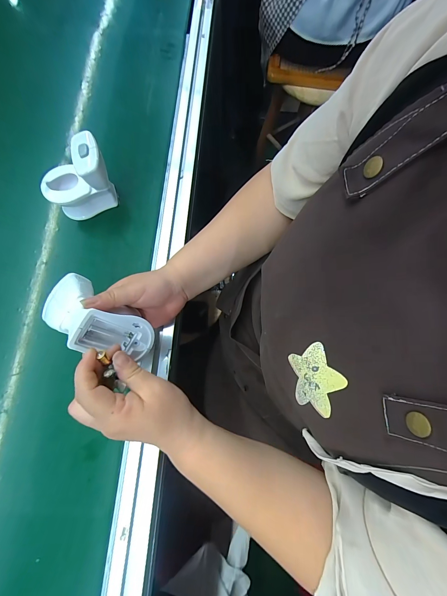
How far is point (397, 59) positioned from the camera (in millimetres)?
187

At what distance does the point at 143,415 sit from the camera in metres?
0.236

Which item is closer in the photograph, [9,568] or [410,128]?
[410,128]

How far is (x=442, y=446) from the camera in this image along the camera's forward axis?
0.521ft

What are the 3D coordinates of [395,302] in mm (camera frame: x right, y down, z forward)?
(129, 4, 196)

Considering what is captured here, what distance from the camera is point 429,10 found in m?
0.176

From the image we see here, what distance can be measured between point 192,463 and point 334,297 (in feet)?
0.690

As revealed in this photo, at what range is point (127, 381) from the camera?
253mm

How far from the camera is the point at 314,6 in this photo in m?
0.653

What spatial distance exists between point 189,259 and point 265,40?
861mm

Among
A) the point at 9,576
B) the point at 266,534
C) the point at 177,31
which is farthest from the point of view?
the point at 177,31

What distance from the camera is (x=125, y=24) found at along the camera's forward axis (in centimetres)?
52.2

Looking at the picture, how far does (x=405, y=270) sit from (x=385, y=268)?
0.54 inches

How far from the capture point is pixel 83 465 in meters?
0.329

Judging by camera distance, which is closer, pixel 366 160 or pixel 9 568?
pixel 366 160

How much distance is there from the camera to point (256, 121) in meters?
1.270

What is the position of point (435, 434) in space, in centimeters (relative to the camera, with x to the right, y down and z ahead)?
(13.2, 8.5, 16.2)

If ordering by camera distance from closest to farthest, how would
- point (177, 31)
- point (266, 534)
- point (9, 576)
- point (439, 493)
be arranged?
point (439, 493) → point (266, 534) → point (9, 576) → point (177, 31)

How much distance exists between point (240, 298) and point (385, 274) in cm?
22.3

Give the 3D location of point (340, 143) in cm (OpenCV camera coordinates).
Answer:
(10.8, -14.3, 24.2)

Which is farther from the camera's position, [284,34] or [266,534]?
[284,34]

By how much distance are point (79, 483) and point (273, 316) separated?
0.315 m

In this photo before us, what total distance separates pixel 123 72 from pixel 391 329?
0.622 metres
